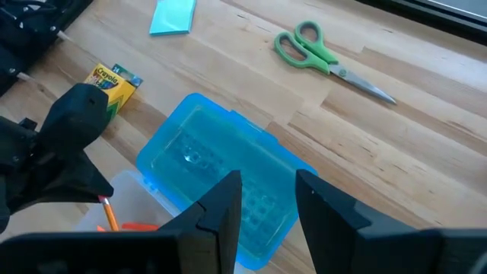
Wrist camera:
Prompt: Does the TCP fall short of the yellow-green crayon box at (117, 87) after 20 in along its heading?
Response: no

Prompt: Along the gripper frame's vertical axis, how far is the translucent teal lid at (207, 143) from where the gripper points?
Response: down 0.078 m

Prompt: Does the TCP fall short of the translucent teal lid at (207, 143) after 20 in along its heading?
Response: no

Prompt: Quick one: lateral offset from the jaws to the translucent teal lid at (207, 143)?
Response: left 0.071 m

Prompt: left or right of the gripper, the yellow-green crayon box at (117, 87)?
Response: left

